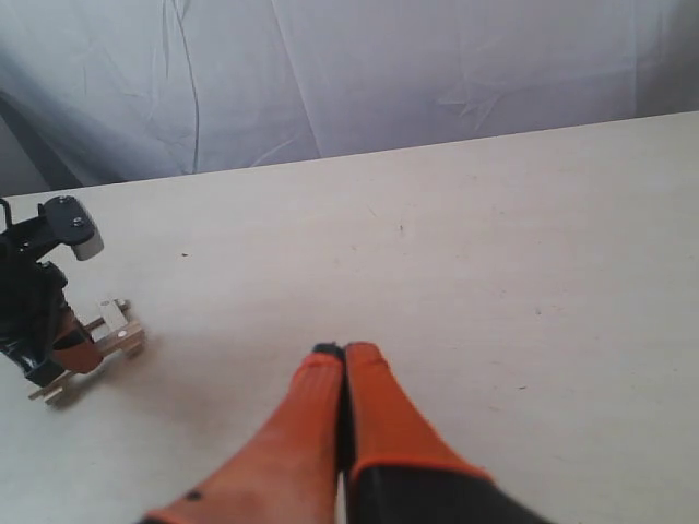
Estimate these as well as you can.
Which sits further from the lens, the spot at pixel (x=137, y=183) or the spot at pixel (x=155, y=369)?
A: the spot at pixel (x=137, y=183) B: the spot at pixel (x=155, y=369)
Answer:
A: the spot at pixel (x=137, y=183)
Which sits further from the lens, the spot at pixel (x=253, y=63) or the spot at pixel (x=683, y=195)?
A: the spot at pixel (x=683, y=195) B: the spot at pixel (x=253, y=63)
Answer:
B: the spot at pixel (x=253, y=63)
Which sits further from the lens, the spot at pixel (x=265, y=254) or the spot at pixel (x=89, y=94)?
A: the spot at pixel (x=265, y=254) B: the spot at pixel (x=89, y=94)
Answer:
B: the spot at pixel (x=89, y=94)
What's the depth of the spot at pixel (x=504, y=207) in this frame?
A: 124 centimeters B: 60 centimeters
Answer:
B: 60 centimeters
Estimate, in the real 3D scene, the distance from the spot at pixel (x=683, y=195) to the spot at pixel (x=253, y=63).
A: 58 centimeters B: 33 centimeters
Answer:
A: 58 centimeters
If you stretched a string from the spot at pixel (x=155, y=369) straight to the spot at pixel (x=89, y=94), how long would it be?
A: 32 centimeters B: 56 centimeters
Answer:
B: 56 centimeters
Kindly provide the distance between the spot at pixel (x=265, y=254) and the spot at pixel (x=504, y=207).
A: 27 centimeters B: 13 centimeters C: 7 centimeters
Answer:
A: 27 centimeters
